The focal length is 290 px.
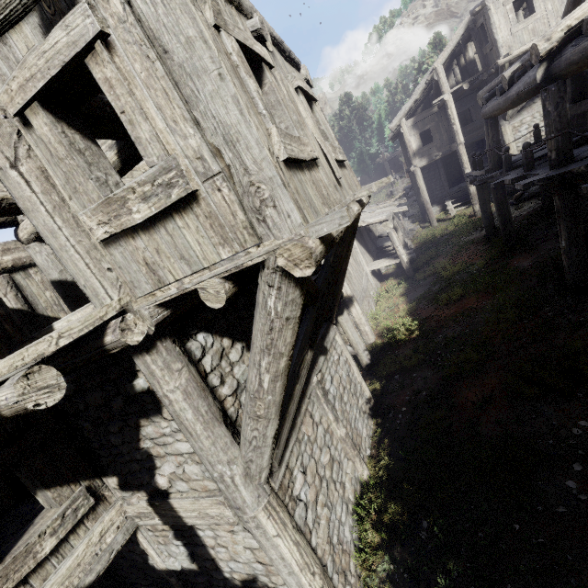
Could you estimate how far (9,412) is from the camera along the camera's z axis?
2.14 meters

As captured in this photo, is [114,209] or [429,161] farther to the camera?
[429,161]

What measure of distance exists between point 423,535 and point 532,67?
10.3 meters

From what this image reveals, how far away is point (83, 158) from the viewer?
9.43ft

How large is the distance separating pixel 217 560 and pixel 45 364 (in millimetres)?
4033

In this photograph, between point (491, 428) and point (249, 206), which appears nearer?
point (249, 206)

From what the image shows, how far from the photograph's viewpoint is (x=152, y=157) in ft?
8.36

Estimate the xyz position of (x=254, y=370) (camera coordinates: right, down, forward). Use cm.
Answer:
(-42, 81, 309)

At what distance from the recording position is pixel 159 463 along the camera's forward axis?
4.16 meters

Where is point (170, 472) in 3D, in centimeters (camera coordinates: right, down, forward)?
(-167, 242, 398)

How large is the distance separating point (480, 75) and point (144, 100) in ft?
69.0

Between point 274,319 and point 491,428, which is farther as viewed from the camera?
point 491,428

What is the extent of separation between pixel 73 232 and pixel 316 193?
264cm

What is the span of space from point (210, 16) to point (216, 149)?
47.7 inches

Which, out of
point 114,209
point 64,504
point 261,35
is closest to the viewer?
point 114,209

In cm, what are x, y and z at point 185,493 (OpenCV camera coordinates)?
(-156, 287, 422)

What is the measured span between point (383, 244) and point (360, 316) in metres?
10.00

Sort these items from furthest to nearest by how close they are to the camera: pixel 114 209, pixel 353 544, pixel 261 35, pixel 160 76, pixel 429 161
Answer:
pixel 429 161, pixel 353 544, pixel 261 35, pixel 114 209, pixel 160 76

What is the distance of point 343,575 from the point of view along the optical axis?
15.6 ft

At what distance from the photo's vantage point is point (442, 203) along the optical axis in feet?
76.1

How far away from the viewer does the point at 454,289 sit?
457 inches

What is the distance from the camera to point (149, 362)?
11.0 feet

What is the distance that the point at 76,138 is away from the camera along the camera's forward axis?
114 inches
